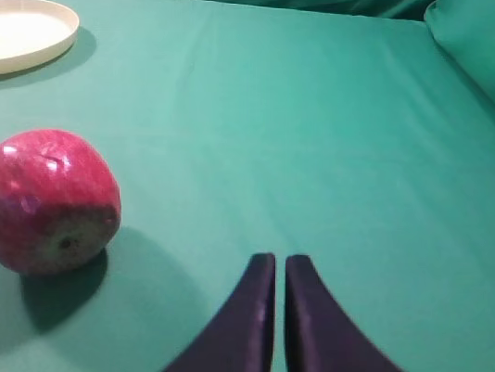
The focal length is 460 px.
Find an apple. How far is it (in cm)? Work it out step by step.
Location: (50, 191)
Edge pixels: (50, 129), (50, 274)
Size in the image = 274 − 129 = 145 px
True size ≈ 8.0 cm
Depth = focal length × true size / size in the image = 460 × 8.0 / 145 = 25.4 cm
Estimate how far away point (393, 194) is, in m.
0.356
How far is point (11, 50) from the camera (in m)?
0.491
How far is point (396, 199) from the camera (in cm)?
35.0
